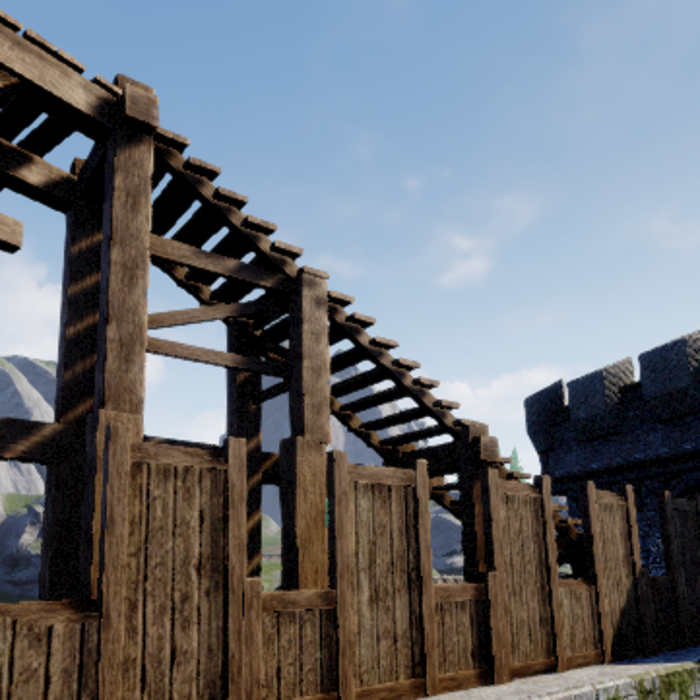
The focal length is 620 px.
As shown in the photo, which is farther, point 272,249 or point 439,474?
point 439,474

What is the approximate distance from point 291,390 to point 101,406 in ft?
6.83

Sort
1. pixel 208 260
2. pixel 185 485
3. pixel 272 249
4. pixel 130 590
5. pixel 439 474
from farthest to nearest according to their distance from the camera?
1. pixel 439 474
2. pixel 272 249
3. pixel 208 260
4. pixel 185 485
5. pixel 130 590

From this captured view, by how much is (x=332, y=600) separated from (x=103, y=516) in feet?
6.78

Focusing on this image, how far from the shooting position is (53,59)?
5.56 meters

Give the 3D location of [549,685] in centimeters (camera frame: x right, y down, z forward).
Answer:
(198, 335, 584)

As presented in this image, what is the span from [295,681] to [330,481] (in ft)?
5.55

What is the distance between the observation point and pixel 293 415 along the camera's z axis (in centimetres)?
639

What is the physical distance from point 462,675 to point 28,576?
78905 mm

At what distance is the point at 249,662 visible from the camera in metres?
4.31

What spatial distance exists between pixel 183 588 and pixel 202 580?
0.53ft

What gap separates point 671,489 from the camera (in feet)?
53.4

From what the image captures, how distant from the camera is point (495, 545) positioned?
21.0 ft

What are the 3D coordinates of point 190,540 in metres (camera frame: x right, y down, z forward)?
(-1.19, 1.42, 4.38)

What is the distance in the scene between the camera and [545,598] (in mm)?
6763

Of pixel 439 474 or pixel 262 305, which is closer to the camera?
pixel 262 305

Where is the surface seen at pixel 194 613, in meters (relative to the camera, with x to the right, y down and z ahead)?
(-1.14, 1.93, 4.22)

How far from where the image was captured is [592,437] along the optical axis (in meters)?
18.1

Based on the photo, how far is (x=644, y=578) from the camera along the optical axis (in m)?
8.07

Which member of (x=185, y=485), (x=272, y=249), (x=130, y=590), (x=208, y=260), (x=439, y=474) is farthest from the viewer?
(x=439, y=474)

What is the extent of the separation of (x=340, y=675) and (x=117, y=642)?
6.37ft

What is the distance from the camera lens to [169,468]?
14.6ft

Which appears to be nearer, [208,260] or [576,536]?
[208,260]
